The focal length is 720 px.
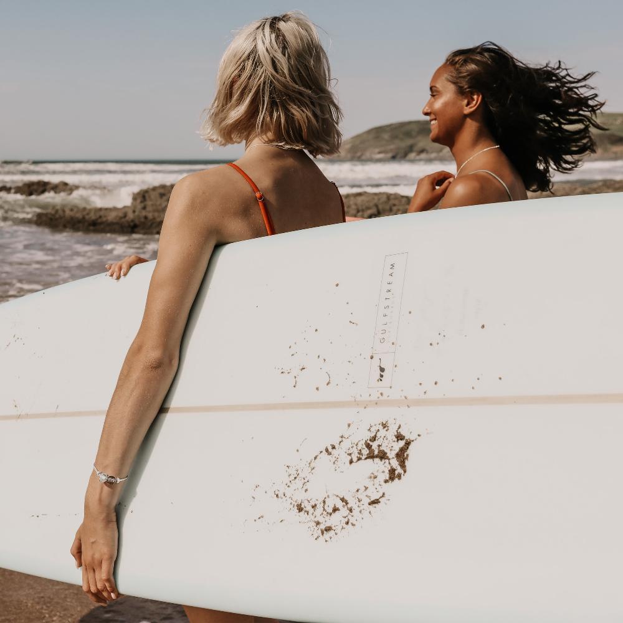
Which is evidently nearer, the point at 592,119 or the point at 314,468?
the point at 314,468

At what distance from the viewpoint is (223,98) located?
5.44 feet

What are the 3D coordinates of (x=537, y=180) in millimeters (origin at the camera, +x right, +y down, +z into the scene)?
(815, -470, 2574)

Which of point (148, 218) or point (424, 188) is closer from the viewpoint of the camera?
point (424, 188)

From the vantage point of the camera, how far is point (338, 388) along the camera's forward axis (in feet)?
5.16

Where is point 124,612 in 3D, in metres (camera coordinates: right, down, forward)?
(-0.62, 0.99, 2.36)

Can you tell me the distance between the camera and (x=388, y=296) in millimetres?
1595

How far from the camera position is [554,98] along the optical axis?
8.30ft

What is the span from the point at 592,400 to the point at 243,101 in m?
0.99

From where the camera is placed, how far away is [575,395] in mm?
1311

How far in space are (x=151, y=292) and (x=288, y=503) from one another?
54 cm

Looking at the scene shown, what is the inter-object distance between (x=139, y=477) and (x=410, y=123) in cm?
5620

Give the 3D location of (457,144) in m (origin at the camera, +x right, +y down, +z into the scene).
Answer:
(0.52, -0.59, 2.54)

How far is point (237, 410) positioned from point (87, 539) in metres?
0.44

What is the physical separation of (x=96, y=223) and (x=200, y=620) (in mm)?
12161

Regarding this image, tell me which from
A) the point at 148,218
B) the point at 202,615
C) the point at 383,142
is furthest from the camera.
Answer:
the point at 383,142

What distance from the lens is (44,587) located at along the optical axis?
2467mm

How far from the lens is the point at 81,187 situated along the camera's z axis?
23.1 m

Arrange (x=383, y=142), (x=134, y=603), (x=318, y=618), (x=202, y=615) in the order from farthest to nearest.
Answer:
(x=383, y=142) > (x=134, y=603) > (x=202, y=615) > (x=318, y=618)

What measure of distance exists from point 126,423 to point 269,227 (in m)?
0.57

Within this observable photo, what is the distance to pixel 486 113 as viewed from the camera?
2484mm

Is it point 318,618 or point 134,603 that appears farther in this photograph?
point 134,603

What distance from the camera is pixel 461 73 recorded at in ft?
8.00
